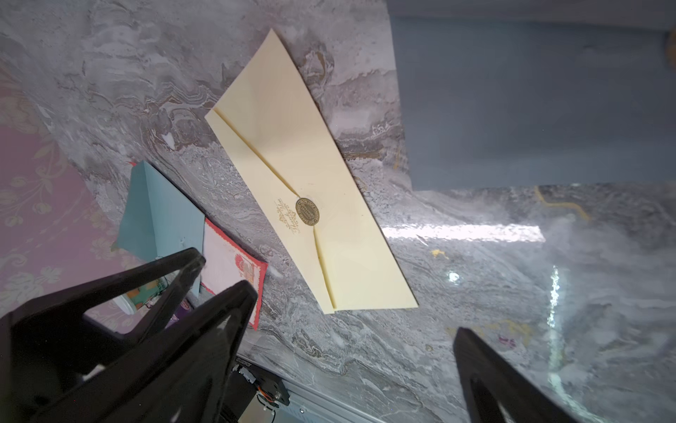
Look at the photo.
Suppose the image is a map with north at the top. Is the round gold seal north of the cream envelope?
no
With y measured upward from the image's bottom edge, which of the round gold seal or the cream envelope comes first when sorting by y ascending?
the round gold seal
